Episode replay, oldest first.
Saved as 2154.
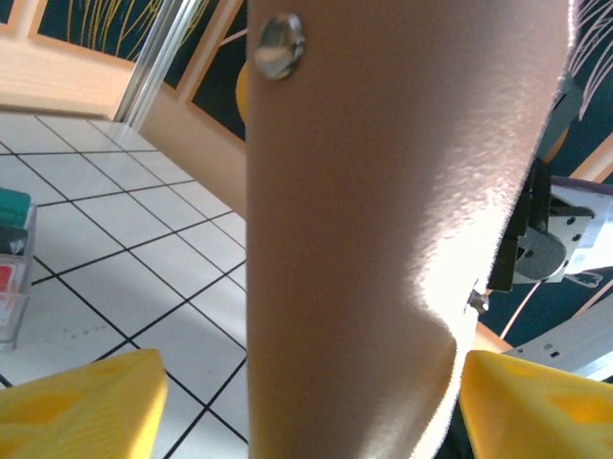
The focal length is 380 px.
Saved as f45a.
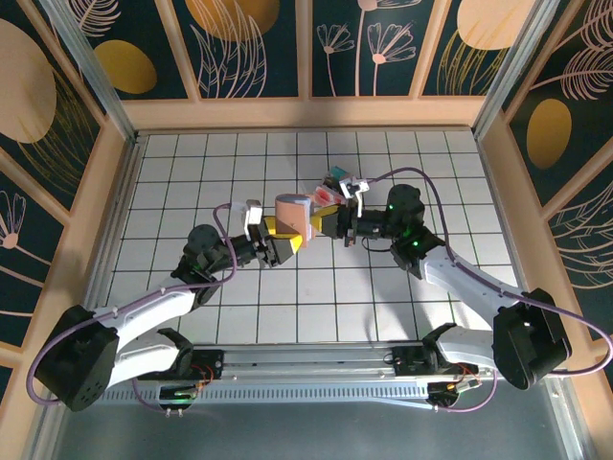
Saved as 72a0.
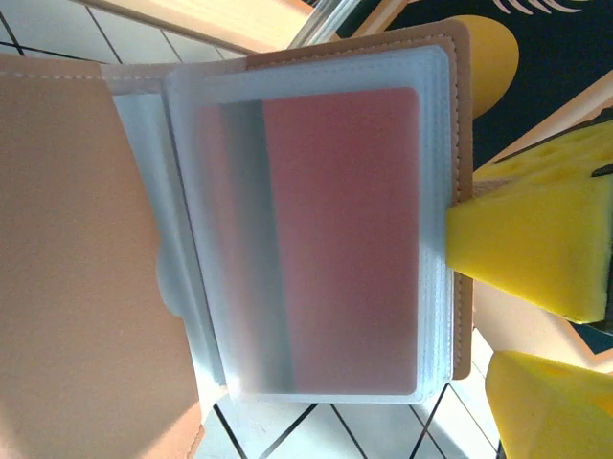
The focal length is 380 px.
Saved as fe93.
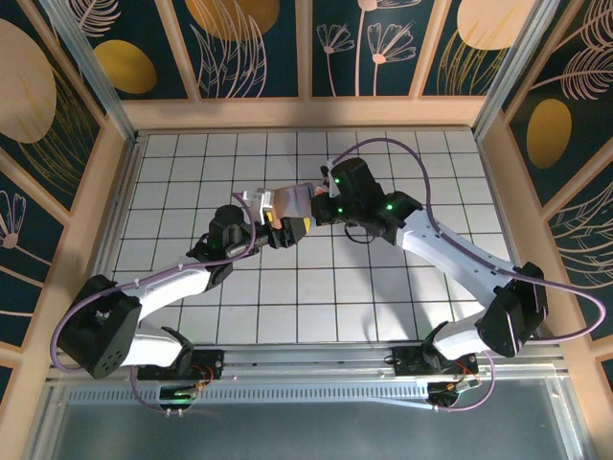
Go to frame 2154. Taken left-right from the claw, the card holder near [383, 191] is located 0.012 m to the right.
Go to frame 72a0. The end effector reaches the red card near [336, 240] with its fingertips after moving 0.007 m to the right, 0.025 m up and 0.021 m forward.
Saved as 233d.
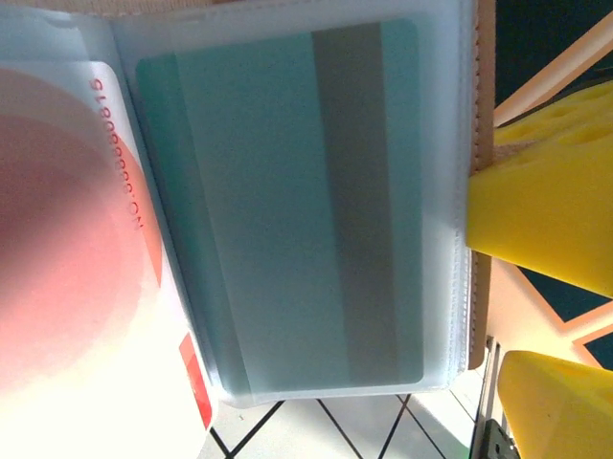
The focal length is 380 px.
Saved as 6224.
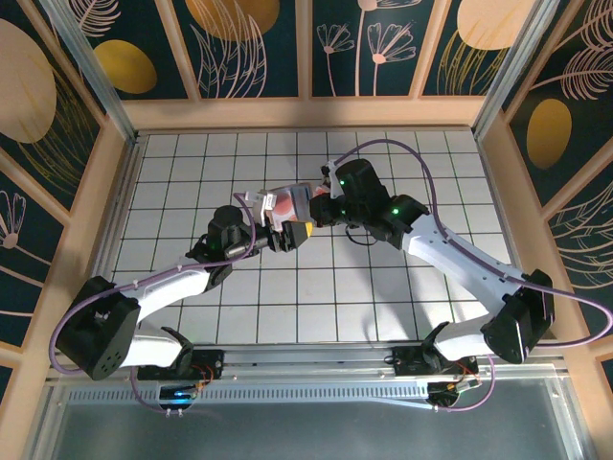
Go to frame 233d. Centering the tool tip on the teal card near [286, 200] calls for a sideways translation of 0.005 m to the left.
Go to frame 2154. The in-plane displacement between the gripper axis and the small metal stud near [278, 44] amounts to 0.006 m to the left and 0.072 m up.
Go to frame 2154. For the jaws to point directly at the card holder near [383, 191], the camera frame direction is up.
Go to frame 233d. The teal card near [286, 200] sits 0.081 m from the camera.
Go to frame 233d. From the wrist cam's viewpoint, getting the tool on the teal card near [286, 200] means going up.
